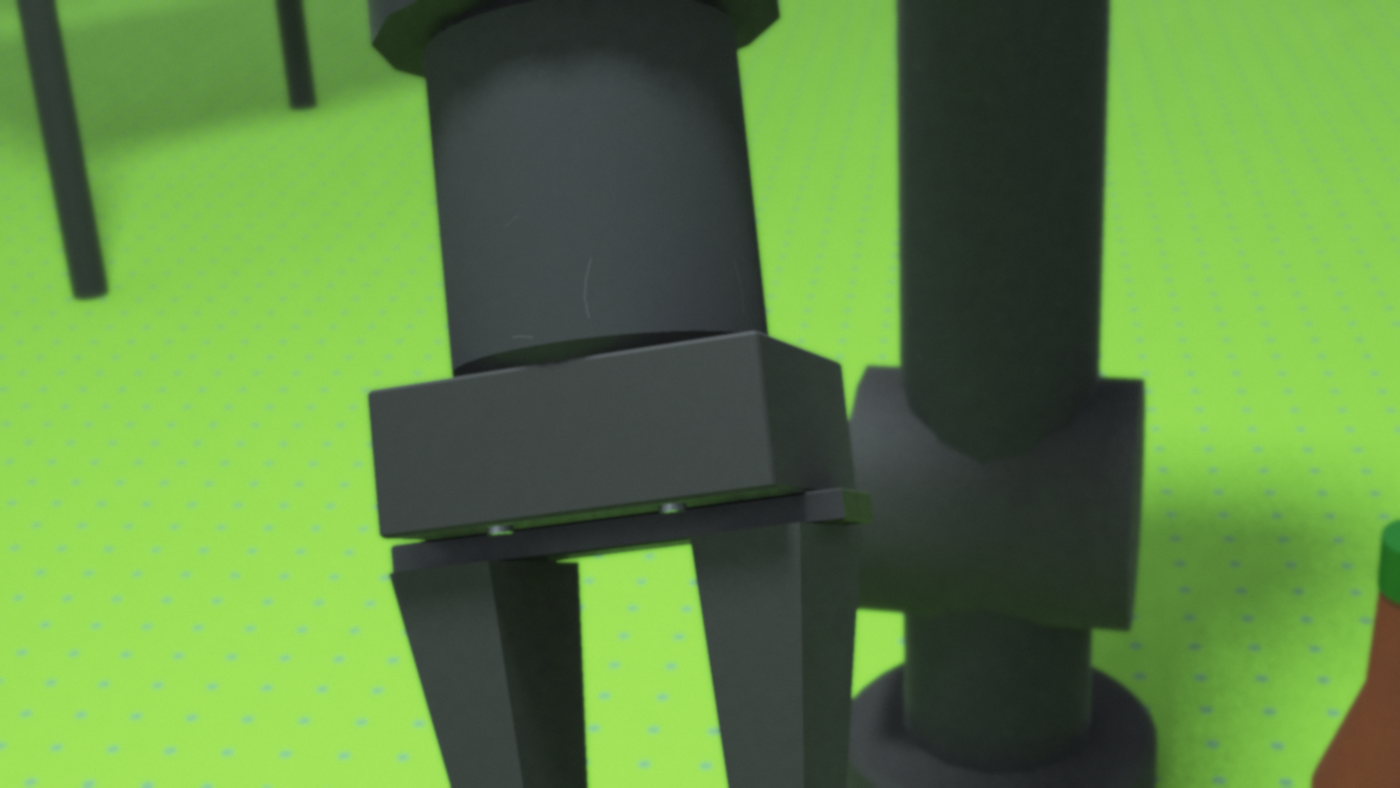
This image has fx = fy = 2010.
please estimate depth for the spot at pixel (1156, 349)
approximately 135.1 cm
Let me know the depth of the spot at pixel (693, 329).
approximately 36.4 cm
Distance of the spot at pixel (493, 12) from camera < 70 cm? Return a boolean.
true
What's the distance from my viewpoint to the spot at pixel (876, 694)?
approximately 91.2 cm
